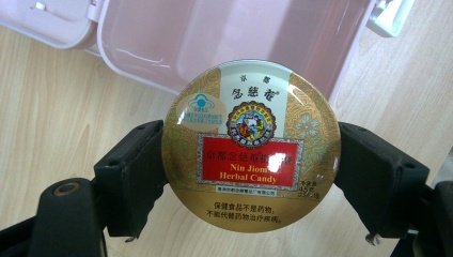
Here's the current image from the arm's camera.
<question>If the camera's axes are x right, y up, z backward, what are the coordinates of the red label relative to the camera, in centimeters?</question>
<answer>1.4, -1.3, -8.6</answer>
